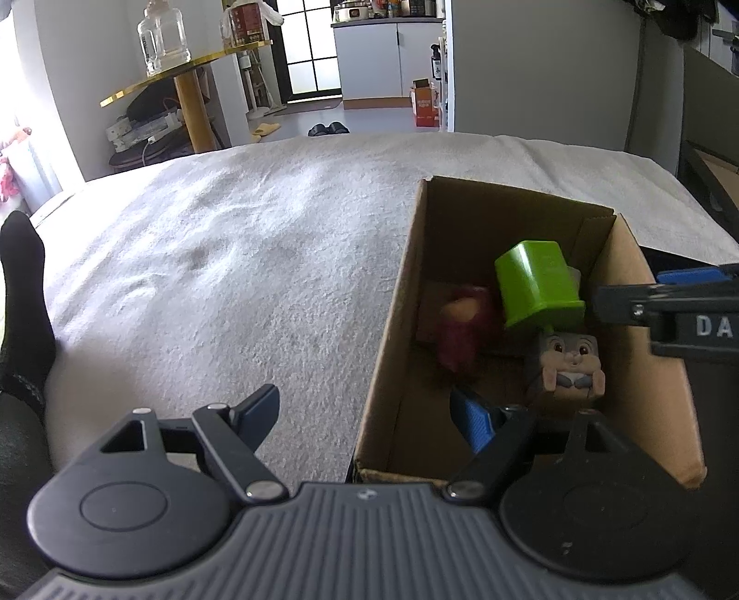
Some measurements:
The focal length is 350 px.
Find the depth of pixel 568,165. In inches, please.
18.3 in
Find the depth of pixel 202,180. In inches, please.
21.8 in
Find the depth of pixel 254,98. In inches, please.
101.6 in
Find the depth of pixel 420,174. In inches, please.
18.4 in
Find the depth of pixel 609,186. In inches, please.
16.2 in
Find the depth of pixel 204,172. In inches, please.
23.0 in
